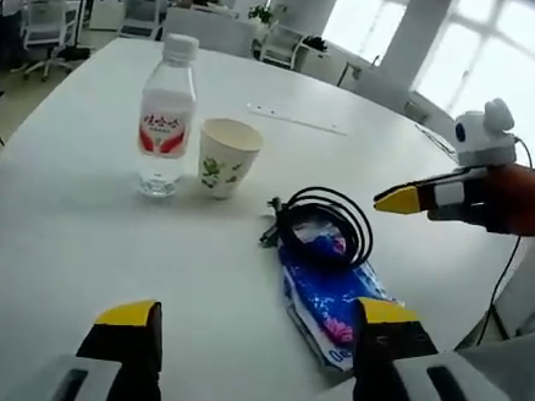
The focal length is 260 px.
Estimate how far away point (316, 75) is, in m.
3.252
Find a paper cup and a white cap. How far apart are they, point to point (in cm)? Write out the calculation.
Paper cup: at (230, 149), depth ≈ 26.3 cm
White cap: at (181, 47), depth ≈ 18.7 cm
Difference across the image ≈ 8.7 cm
Depth difference = 26.3 - 18.7 = 7.6 cm
Distance = √(difference across the image² + depth difference²) = √(8.7² + 7.6²) = 11.6 cm
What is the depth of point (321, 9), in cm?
389.9
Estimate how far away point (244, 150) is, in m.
0.267
